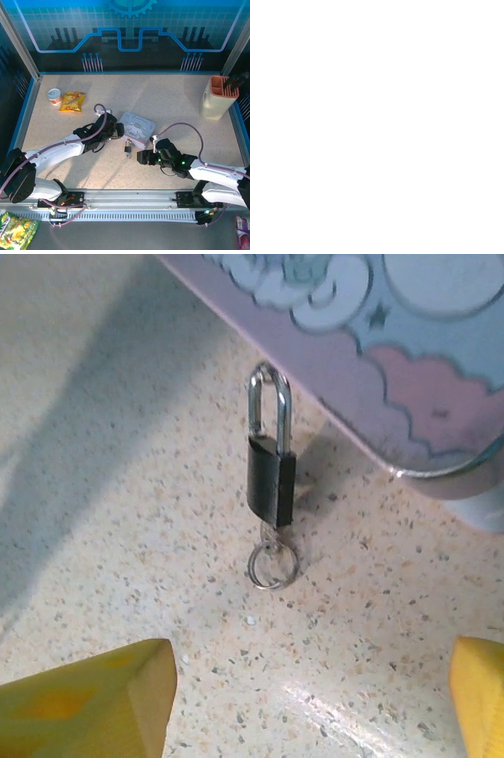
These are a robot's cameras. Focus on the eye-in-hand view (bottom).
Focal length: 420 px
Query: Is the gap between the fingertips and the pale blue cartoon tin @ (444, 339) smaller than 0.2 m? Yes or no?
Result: Yes.
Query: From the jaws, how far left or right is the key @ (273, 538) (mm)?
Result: 16 mm to the left.
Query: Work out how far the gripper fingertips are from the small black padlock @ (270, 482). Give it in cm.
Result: About 7.8 cm.
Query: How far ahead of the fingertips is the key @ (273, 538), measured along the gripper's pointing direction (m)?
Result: About 0.088 m.
